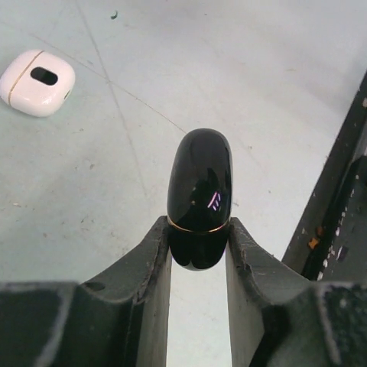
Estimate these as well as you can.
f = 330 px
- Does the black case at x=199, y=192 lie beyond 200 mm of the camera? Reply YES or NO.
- NO
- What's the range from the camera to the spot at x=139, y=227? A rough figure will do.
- Depth: 248 mm.
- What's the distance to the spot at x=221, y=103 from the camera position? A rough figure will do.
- It's roughly 312 mm from the lens.
